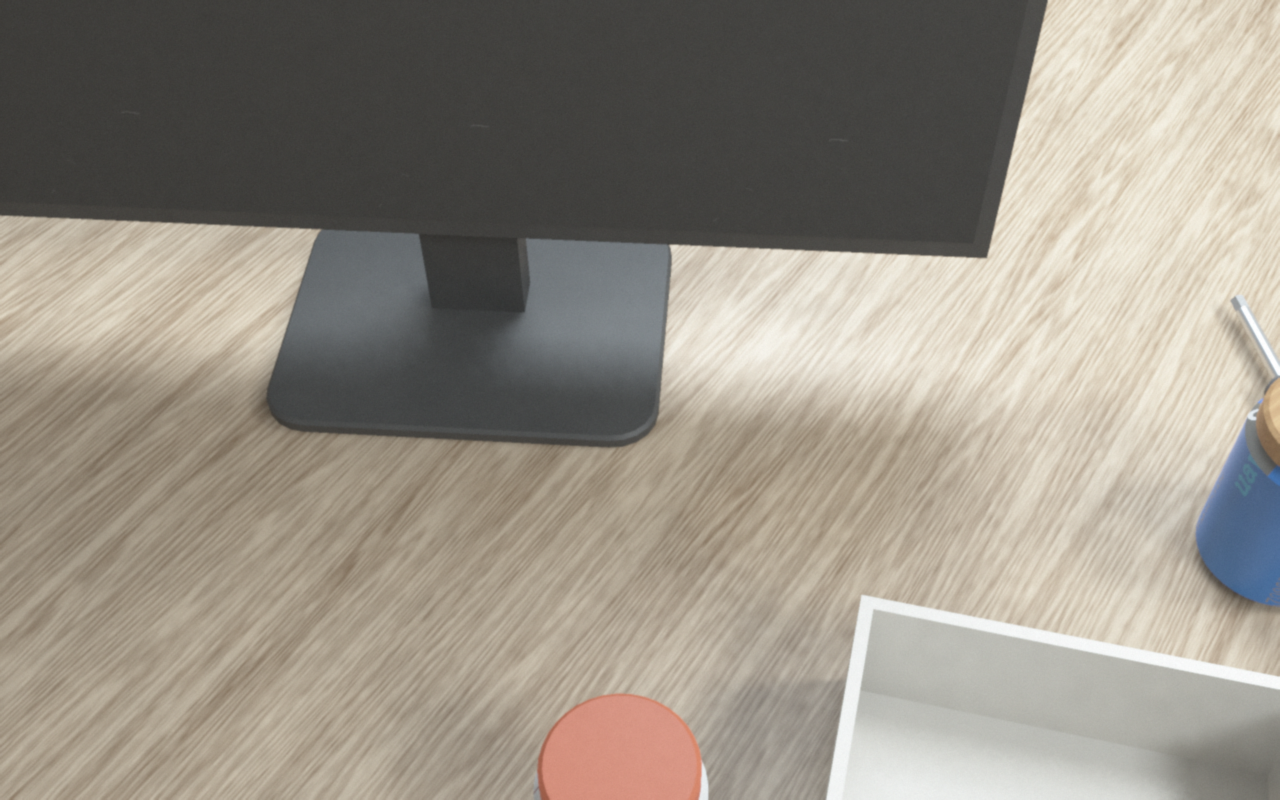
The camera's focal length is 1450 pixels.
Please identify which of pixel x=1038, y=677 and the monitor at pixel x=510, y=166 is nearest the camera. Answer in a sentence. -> It looks like pixel x=1038, y=677 is nearer.
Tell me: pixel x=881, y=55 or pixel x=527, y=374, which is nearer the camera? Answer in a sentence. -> The nearer one is pixel x=881, y=55.
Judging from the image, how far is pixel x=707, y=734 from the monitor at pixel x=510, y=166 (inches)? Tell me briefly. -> ~11.9 inches
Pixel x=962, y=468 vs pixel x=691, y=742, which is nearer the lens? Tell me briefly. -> Going with pixel x=691, y=742.
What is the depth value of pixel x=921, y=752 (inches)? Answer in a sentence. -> That's 26.4 inches.
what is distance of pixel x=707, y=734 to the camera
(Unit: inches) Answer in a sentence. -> It's roughly 26.8 inches from the lens.
